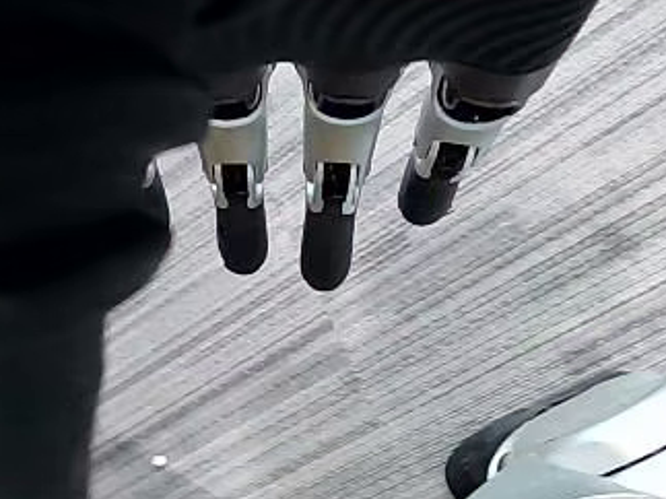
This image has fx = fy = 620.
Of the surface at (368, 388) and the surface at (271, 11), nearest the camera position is the surface at (271, 11).
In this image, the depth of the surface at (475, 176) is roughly 606mm.
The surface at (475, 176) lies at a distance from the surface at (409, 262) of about 101mm.
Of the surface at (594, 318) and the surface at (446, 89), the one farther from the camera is the surface at (594, 318).
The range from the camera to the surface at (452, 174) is 170mm.
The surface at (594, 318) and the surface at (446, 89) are 459mm apart.
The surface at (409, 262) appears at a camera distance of 611mm.
